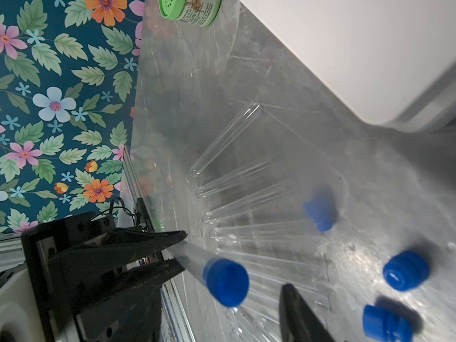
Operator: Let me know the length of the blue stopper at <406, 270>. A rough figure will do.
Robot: Approx. 2 centimeters.
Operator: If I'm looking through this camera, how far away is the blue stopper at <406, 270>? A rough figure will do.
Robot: Approx. 11 centimeters.
